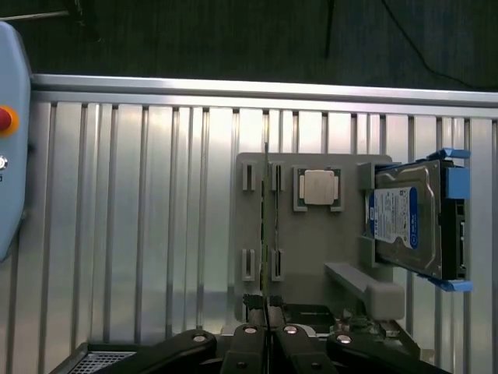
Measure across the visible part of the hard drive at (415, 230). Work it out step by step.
Real span ≈ 10.2 cm
Edges: (415, 271), (417, 162)
Span in the image = sqrt((417 - 415)^2 + (271 - 162)^2) = 109 px
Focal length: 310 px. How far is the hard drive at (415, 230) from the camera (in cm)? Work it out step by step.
Depth = focal length * real span / span in the image = 310 * 10.2 / 109 = 29.0 cm
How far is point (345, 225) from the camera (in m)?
0.399
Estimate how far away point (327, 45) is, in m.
1.292
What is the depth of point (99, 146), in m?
0.399
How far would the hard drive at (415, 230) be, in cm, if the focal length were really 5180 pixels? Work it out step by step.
Depth = focal length * real span / span in the image = 5180 * 10.2 / 109 = 484.7 cm
